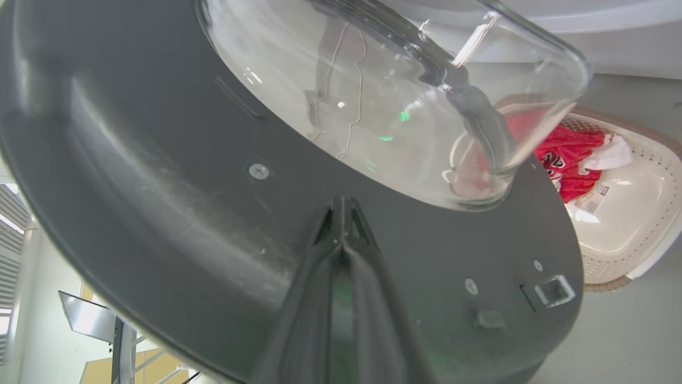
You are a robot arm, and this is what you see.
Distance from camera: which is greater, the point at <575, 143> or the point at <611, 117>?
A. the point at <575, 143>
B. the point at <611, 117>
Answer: A
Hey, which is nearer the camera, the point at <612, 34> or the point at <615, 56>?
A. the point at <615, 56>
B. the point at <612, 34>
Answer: B
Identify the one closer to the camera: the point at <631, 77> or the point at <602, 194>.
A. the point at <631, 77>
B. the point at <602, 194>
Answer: A
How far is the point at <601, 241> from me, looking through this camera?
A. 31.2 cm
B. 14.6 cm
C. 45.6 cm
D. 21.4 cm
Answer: C
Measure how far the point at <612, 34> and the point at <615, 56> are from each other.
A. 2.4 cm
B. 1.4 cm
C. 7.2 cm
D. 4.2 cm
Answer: C
